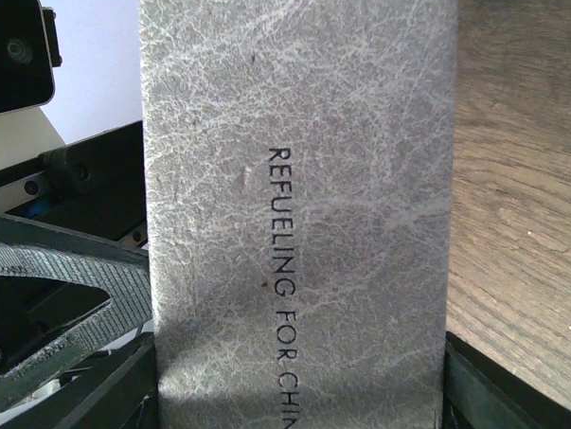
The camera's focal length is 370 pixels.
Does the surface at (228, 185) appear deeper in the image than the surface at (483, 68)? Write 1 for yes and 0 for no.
0
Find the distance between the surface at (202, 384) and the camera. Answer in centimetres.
8.2 cm
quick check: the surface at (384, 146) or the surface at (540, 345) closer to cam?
the surface at (384, 146)
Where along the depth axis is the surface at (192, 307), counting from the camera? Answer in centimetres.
8.0 cm
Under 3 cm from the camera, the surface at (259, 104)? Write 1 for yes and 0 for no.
0
